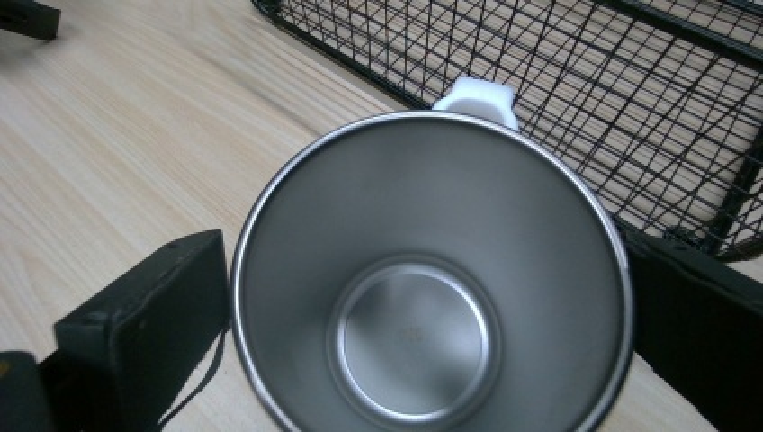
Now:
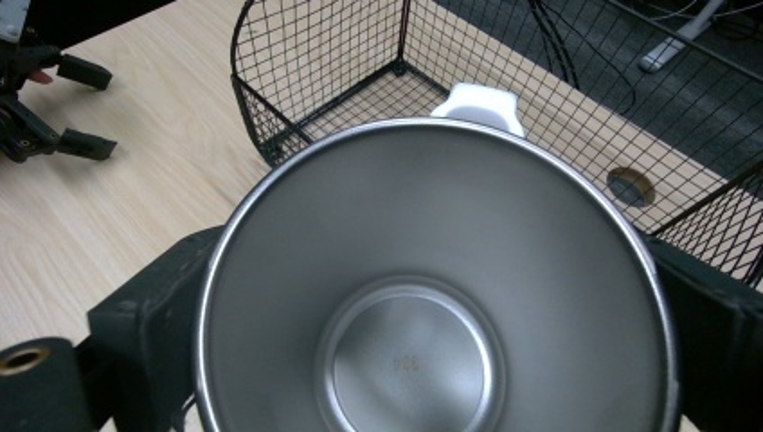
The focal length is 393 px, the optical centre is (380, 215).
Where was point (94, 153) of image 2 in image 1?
[31, 24]
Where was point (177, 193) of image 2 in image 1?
[149, 66]
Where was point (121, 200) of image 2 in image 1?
[76, 83]
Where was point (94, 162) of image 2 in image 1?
[37, 44]
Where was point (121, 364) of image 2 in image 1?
on the gripper
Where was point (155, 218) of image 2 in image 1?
[123, 97]
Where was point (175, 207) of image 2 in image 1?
[148, 82]
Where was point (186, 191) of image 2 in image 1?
[160, 63]
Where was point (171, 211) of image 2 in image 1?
[143, 87]
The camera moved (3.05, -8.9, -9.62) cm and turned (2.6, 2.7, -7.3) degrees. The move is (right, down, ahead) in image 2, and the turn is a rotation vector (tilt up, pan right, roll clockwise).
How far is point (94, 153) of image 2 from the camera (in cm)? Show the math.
Same point in image 1: (31, 24)
Lens distortion: small
Corrected for the turn = (31, 24) rotated by (-2.6, -2.7, 7.3) degrees = (32, -6)
Disparity in y = -6 - 153 = -159 px
Pixels from centre = -6 - 215 = -221 px
Depth = (focal length × move down - pixels from centre × move ahead) / disparity = (393 × (-8.9) - (-221) × (-9.62)) / (-159) = (-3497.7 - 2126.02) / (-159) = -5623.72 / (-159) = 35.4 cm
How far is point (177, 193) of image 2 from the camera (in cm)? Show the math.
Same point in image 1: (149, 66)
Lens distortion: small
Corrected for the turn = (149, 66) rotated by (-2.6, -2.7, 7.3) degrees = (148, 53)
Disparity in y = 53 - 193 = -140 px
Pixels from centre = 53 - 215 = -162 px
Depth = (focal length × move down - pixels from centre × move ahead) / disparity = (393 × (-8.9) - (-162) × (-9.62)) / (-140) = (-3497.7 - 1558.44) / (-140) = -5056.14 / (-140) = 36.1 cm
